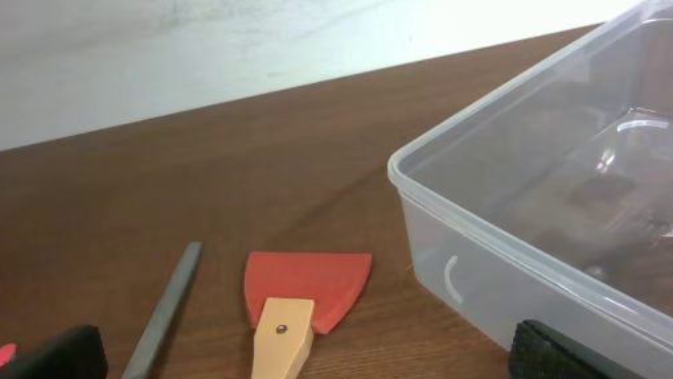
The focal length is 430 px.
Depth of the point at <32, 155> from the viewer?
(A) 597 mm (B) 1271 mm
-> A
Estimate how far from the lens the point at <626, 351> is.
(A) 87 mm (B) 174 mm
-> B
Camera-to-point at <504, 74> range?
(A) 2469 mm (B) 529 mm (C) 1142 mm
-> B
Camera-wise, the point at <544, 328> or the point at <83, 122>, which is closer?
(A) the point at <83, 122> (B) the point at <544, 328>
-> B
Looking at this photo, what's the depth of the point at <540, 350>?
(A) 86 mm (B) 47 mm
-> A
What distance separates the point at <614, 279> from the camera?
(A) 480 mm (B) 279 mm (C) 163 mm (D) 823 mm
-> B
